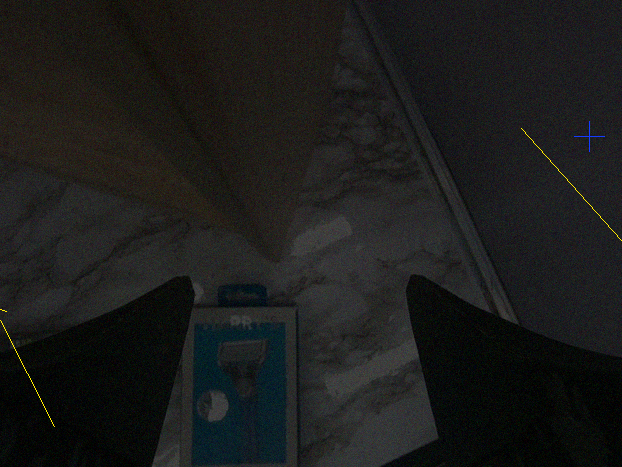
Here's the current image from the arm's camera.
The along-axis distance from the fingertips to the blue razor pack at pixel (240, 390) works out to 42 mm.
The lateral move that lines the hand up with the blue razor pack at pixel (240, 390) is 64 mm left.
